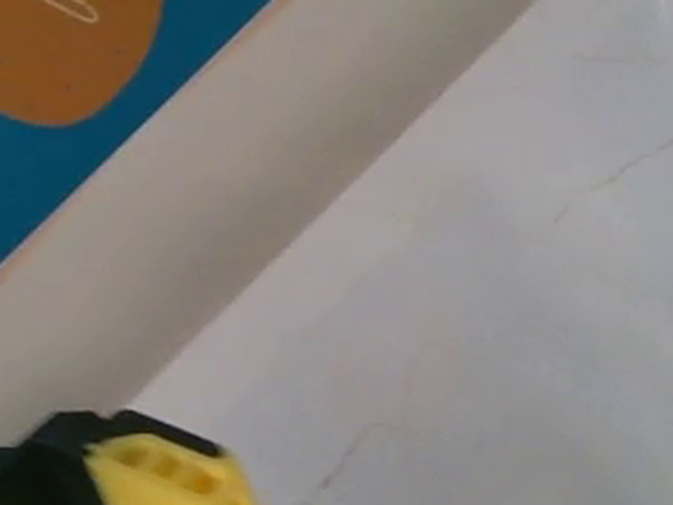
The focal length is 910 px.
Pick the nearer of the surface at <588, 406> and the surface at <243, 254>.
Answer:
surface at <588, 406>
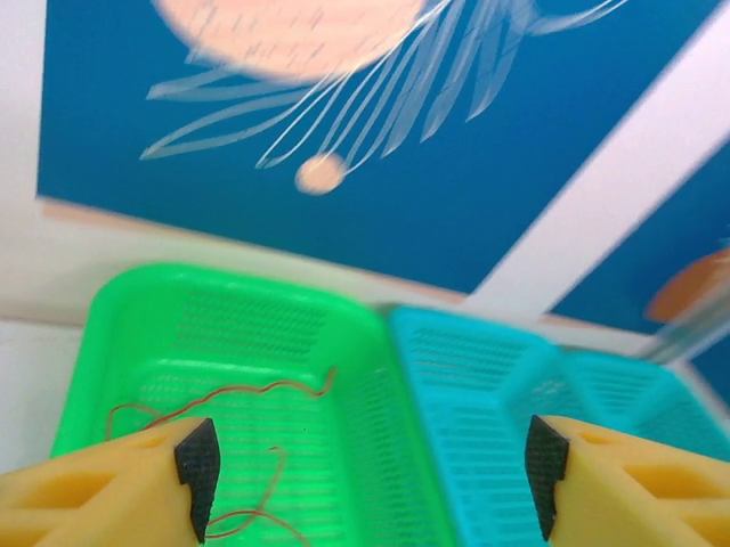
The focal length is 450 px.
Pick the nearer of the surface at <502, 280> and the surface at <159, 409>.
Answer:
surface at <159, 409>
